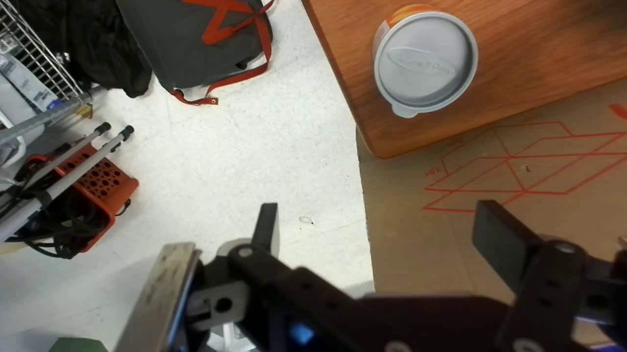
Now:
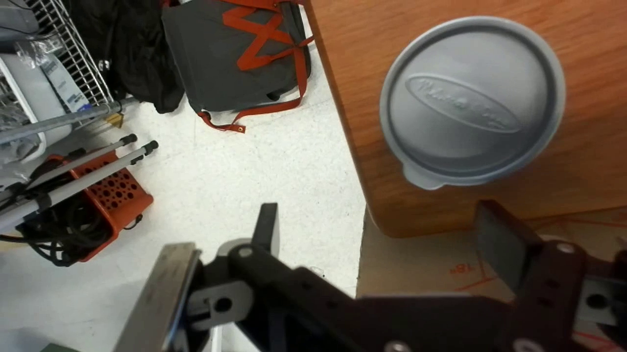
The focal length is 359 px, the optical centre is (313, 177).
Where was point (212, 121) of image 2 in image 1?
[186, 98]
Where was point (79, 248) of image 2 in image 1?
[77, 239]
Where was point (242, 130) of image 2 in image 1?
[215, 102]
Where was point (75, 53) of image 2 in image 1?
[33, 49]
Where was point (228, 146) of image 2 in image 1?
[204, 119]
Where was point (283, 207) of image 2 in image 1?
[266, 167]
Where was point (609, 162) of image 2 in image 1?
[514, 84]
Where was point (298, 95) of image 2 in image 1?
[264, 60]
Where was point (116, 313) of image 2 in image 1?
[121, 295]
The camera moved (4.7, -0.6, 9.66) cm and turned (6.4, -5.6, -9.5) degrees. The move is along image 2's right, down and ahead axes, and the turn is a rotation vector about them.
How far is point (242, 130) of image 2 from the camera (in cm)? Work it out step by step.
In image 1: (215, 102)
Lens distortion: small
Corrected for the turn = (215, 102) rotated by (-6.4, 5.6, 9.5) degrees = (263, 132)
Disparity in x = 263 − 242 = 21 px
Pixels from centre = 263 − 313 = -50 px
Depth = (focal length × move right − pixels from centre × move ahead) / disparity = (359 × 4.7 − (-50) × 9.66) / 21 = (1687.3 − (-483)) / 21 = 2170.3 / 21 = 103.3 cm
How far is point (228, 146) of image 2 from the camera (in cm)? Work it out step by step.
In image 1: (204, 119)
Lens distortion: small
Corrected for the turn = (204, 119) rotated by (-6.4, 5.6, 9.5) degrees = (250, 147)
Disparity in x = 250 − 228 = 22 px
Pixels from centre = 250 − 313 = -63 px
Depth = (focal length × move right − pixels from centre × move ahead) / disparity = (359 × 4.7 − (-63) × 9.66) / 22 = (1687.3 − (-608.58)) / 22 = 2295.88 / 22 = 104.4 cm
